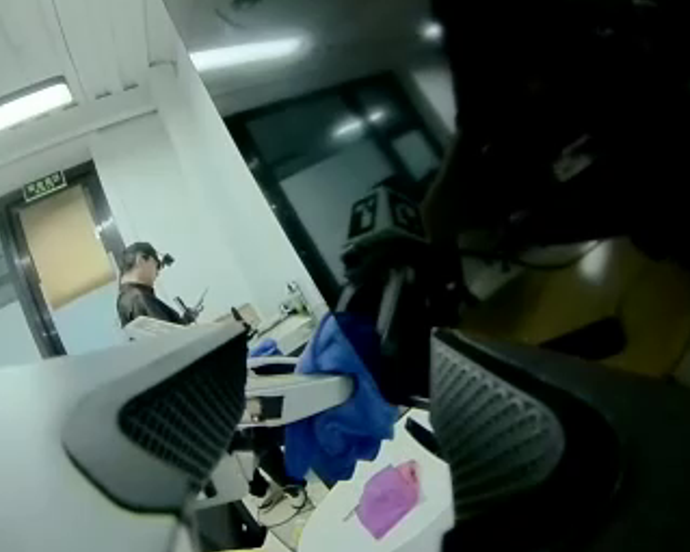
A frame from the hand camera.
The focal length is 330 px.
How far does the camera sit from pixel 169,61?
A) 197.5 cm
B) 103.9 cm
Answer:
A) 197.5 cm
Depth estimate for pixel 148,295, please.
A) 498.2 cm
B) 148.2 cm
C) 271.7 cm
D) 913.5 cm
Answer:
B) 148.2 cm
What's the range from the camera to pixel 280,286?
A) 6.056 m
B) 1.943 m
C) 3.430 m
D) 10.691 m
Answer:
B) 1.943 m
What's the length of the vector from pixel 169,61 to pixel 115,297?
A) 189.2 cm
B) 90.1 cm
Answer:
A) 189.2 cm
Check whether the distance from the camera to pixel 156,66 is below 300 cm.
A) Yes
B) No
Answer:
A) Yes
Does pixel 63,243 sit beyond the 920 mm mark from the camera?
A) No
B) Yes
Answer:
B) Yes
